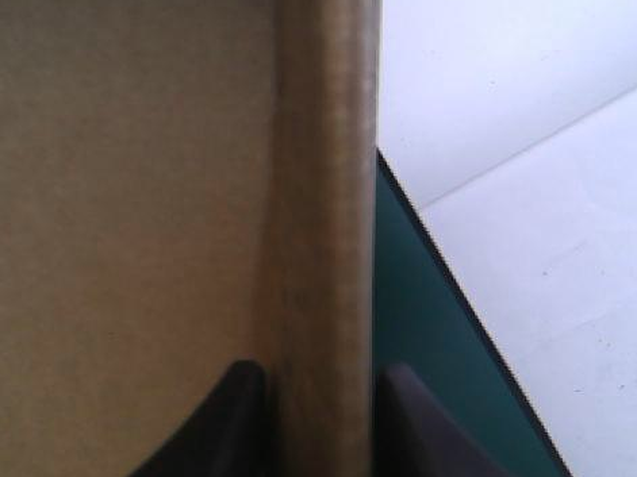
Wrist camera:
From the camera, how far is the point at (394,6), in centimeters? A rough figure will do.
Roughly 29 cm.
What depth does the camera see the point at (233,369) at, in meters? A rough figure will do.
The point at (233,369) sits about 0.11 m away.
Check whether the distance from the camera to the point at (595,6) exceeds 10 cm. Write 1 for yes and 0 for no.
1
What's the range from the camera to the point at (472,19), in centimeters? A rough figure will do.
Close to 29 cm.
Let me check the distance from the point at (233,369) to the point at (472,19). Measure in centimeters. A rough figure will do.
I'd say 23 cm.
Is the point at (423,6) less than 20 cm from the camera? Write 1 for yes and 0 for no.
0
